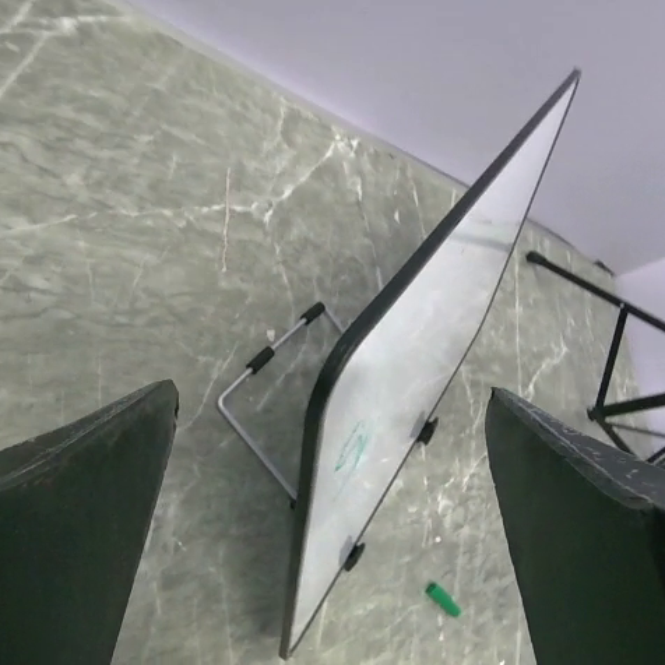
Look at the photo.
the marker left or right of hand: right
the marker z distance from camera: 503 mm
